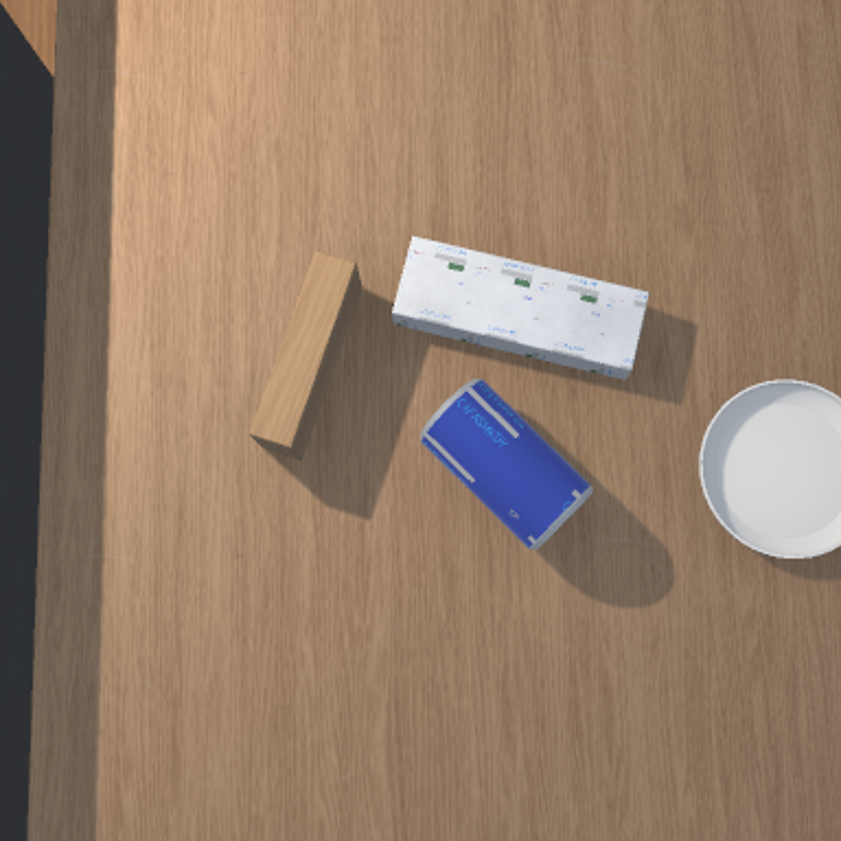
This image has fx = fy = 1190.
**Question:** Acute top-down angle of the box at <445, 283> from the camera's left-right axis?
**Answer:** about 14°

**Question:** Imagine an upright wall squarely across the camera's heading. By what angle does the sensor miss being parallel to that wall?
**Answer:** about 79°

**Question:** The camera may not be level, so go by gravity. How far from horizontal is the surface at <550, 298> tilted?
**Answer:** about 0°

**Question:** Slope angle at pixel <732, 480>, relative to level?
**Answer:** about 0°

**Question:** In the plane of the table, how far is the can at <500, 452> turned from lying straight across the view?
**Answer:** about 45°

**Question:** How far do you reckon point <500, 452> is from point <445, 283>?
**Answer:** about 6 inches

